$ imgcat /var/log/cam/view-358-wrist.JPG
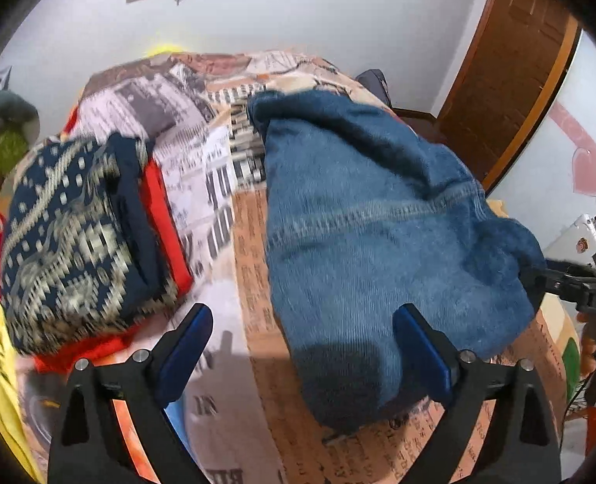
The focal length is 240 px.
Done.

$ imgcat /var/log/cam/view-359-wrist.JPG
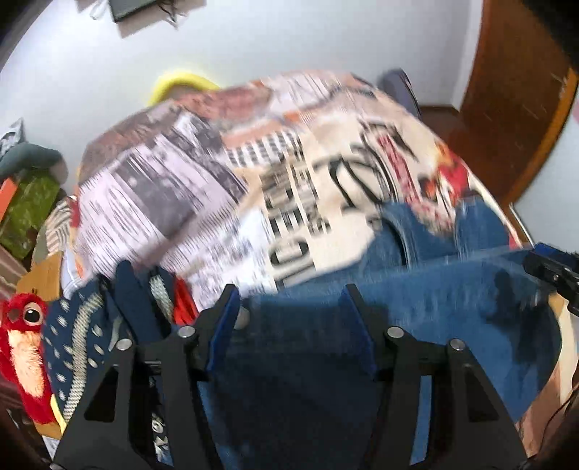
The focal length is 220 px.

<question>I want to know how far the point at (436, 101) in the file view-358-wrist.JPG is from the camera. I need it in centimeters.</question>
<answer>160.2 cm</answer>
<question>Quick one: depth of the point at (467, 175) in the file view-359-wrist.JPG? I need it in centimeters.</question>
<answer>32.5 cm</answer>
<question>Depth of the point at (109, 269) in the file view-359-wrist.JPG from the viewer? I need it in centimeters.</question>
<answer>21.3 cm</answer>
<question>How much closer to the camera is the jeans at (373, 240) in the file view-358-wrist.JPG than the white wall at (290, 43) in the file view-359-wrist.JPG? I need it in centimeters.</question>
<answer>63.7 cm</answer>
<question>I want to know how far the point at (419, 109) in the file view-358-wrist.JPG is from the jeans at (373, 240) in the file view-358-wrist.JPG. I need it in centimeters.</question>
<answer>215.6 cm</answer>
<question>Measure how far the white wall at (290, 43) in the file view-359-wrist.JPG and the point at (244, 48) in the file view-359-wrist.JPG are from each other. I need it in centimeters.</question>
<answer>22.4 cm</answer>
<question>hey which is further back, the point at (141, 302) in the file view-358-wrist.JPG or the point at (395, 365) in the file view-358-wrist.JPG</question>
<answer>the point at (141, 302) in the file view-358-wrist.JPG</answer>
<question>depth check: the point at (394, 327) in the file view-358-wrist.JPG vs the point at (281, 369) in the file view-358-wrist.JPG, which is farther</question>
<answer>the point at (281, 369) in the file view-358-wrist.JPG</answer>
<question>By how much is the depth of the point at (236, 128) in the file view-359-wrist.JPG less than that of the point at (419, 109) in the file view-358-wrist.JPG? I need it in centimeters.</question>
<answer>130.8 cm</answer>
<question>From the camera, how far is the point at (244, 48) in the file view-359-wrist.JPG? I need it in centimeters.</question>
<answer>74.2 cm</answer>
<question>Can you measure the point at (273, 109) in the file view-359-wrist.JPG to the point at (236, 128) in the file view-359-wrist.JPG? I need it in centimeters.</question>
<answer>7.8 cm</answer>
